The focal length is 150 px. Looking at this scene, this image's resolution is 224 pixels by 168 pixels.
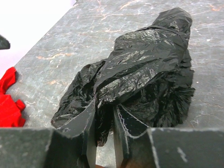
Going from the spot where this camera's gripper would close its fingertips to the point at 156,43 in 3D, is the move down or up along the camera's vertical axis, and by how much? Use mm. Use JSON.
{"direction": "up", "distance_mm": 53}

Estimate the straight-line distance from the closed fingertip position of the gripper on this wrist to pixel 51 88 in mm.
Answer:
299

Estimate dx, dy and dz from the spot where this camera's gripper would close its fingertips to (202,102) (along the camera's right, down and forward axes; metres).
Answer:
(0.146, 0.012, 0.089)

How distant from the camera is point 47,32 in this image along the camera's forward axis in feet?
1.988

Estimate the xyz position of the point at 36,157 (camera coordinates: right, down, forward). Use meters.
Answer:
(-0.015, 0.015, 0.030)

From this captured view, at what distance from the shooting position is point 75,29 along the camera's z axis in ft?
1.725

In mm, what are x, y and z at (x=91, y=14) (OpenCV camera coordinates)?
(-72, -247, 536)

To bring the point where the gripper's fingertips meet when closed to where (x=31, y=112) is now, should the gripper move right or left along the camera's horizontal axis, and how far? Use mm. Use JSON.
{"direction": "left", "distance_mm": 202}

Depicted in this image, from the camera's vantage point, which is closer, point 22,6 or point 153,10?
point 153,10

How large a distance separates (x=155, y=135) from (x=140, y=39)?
0.119 meters

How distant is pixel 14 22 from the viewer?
1.923ft

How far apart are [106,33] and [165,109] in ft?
1.022

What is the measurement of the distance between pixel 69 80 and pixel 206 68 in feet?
0.990

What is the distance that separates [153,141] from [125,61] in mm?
99

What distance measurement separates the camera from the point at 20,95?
0.443 meters

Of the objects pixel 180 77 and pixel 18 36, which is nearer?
pixel 180 77

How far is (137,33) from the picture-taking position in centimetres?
14.2

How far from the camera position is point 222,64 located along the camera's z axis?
258 mm

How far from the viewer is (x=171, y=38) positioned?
0.134 m

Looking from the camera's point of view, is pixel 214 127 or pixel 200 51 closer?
pixel 214 127

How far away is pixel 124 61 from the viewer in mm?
127

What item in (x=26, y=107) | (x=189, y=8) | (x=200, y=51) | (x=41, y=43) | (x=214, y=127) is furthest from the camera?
(x=41, y=43)

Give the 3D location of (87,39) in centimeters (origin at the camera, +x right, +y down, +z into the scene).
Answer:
(-7.5, -13.4, 45.9)

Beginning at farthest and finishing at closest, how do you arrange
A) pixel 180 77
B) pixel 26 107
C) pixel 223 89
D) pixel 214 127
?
pixel 26 107
pixel 223 89
pixel 214 127
pixel 180 77

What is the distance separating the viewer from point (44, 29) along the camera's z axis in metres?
0.628

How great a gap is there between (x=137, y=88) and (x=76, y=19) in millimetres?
532

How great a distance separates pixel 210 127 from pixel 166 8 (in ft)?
1.006
